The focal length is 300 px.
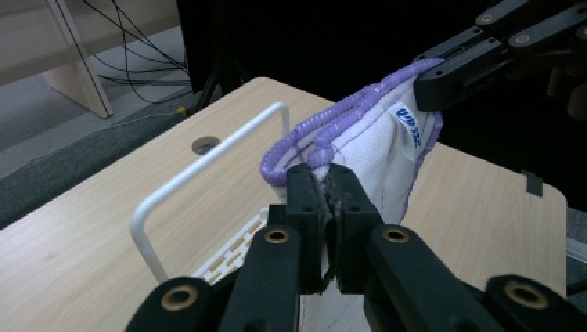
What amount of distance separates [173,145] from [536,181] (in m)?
0.58

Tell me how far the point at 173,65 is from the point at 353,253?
2.24 m

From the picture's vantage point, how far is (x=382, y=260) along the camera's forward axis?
0.06 m

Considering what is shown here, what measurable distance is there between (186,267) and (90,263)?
11.0 cm

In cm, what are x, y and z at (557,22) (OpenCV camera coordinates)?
(11.3, -6.2, 12.8)

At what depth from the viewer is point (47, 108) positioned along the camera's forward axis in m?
1.64

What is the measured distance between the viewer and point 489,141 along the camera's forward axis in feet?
3.11

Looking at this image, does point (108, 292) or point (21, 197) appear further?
point (21, 197)

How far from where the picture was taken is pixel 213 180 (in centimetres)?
44.5

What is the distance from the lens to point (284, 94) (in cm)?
62.7

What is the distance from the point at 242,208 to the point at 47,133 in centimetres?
159.2

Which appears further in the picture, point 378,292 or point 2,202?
point 2,202

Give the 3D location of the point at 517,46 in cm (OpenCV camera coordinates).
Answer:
(9.7, -5.2, 13.0)

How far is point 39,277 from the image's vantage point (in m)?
0.33

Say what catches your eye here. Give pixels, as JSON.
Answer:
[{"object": "rack", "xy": [208, 162]}]

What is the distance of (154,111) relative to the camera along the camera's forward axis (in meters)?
1.66

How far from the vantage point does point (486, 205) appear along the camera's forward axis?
432 millimetres

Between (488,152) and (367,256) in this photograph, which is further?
(488,152)
